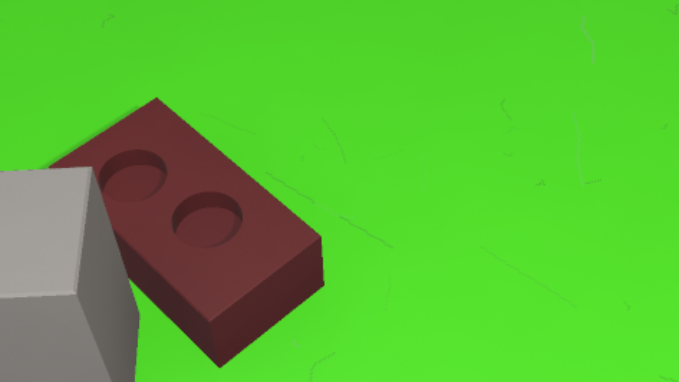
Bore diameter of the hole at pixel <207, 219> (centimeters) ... 2.3 centimetres
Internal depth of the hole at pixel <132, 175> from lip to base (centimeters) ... 0.8 centimetres
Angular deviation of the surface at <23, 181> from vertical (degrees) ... 90°
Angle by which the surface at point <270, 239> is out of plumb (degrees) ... 90°
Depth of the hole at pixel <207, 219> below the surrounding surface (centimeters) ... 0.8 centimetres
